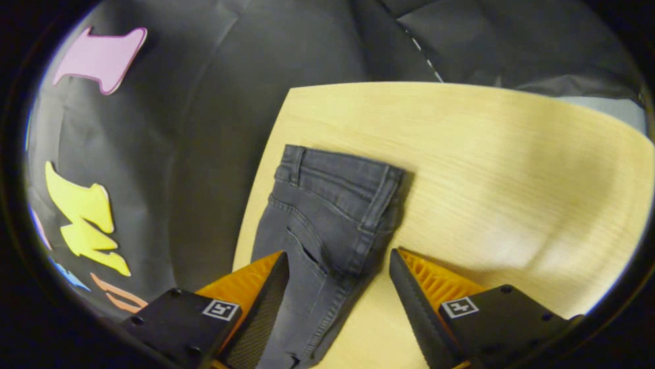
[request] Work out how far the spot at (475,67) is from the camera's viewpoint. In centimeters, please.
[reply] Around 48.8 centimeters.
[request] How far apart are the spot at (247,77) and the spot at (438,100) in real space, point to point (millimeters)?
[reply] Around 393 millimeters.
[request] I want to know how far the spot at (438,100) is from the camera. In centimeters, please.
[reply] Around 13.9 centimeters.
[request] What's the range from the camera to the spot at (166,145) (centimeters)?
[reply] Around 33.2 centimeters.
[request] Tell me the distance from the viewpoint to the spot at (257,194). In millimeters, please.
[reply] Around 445 millimeters.
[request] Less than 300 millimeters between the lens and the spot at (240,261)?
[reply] No.
